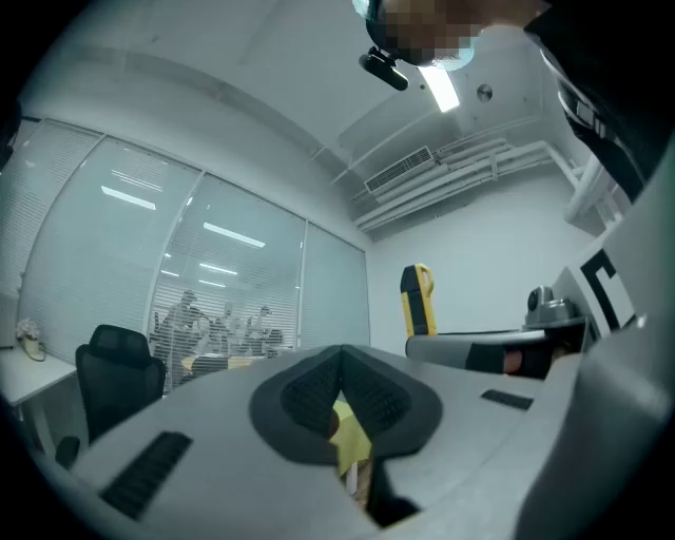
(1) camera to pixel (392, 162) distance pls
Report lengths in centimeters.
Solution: 199.9 centimeters
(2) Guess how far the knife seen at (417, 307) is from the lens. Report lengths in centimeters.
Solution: 13.2 centimeters
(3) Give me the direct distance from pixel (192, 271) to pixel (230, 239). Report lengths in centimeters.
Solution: 35.8 centimeters
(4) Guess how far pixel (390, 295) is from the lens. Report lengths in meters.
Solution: 2.062 meters
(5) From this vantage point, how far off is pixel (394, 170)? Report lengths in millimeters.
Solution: 1649 millimeters
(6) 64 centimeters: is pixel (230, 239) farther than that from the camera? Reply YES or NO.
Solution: YES
